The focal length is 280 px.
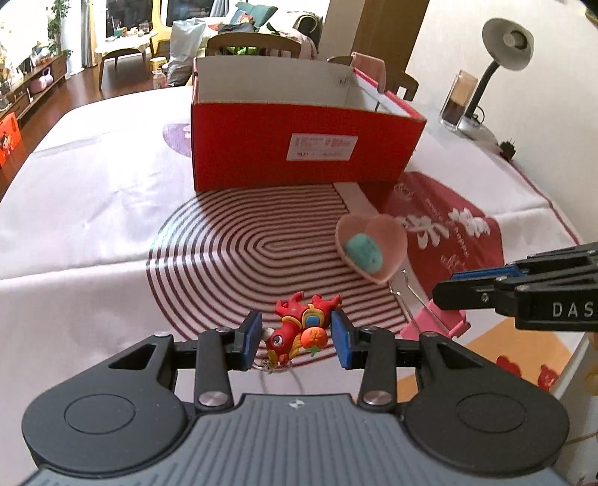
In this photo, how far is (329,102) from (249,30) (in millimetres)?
1762

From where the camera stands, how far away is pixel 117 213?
26.2cm

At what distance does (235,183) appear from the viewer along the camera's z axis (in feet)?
1.02

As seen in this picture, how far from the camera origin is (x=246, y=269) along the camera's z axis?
24.7cm

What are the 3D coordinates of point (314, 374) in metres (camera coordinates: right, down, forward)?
(0.014, 0.095, 0.199)

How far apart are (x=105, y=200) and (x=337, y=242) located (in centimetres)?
26.6

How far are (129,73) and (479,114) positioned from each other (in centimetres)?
380.1

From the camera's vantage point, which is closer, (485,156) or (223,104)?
(223,104)

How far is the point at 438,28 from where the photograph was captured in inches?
33.20

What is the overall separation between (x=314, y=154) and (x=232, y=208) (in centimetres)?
11.0

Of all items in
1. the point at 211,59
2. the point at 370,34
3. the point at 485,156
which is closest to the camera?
the point at 211,59

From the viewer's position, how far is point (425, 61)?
3.250 feet

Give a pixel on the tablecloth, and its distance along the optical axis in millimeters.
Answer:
(93, 209), 257 millimeters

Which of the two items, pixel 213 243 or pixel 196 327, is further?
pixel 213 243

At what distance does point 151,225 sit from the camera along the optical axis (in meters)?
0.26

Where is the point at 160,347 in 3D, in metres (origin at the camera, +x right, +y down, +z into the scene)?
(-0.045, 0.033, 0.081)

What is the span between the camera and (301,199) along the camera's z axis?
0.33m

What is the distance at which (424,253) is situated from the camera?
299 millimetres
